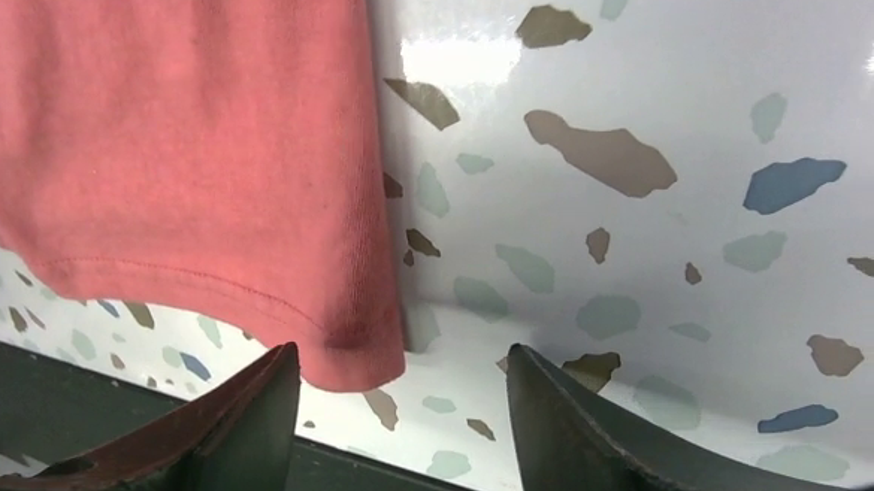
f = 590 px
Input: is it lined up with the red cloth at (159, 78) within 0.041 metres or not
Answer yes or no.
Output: No
